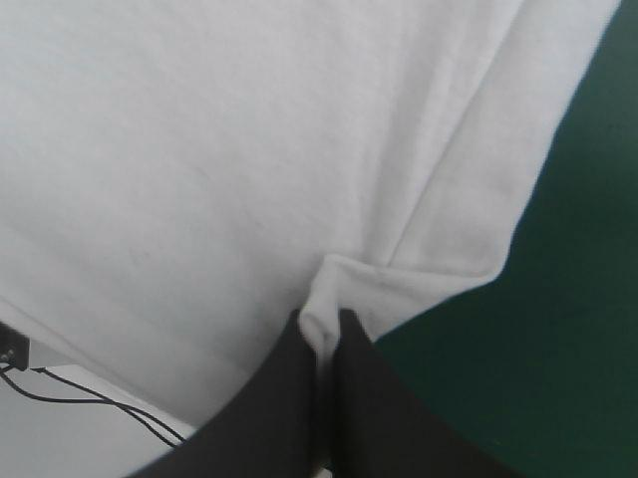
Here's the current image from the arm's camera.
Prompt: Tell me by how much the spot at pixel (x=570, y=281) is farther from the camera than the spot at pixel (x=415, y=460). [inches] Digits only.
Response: 2.2

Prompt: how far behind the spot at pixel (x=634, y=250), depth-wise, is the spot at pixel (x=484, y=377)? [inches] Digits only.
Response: 1.1

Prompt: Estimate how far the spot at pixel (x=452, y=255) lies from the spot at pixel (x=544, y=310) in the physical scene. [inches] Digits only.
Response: 1.1

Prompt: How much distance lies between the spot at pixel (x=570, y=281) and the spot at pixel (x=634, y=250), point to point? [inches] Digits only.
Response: 0.6

